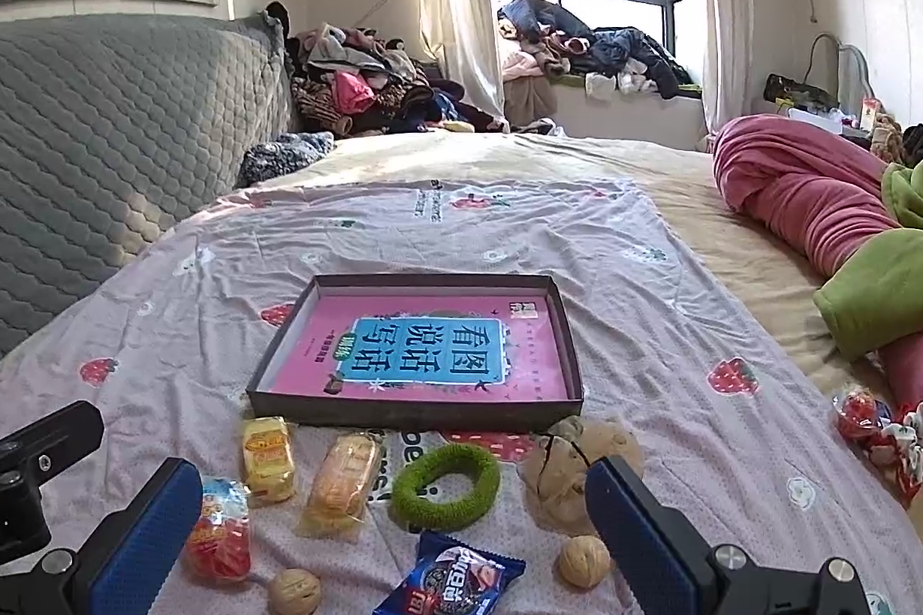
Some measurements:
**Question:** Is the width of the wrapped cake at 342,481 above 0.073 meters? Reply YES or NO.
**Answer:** NO

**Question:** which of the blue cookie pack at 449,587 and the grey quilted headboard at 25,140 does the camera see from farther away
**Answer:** the grey quilted headboard

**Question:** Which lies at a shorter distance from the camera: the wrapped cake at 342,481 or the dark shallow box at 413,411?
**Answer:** the wrapped cake

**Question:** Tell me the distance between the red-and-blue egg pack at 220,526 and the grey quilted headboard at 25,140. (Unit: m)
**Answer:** about 0.780 meters

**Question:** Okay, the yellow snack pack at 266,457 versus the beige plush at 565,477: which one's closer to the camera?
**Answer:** the beige plush

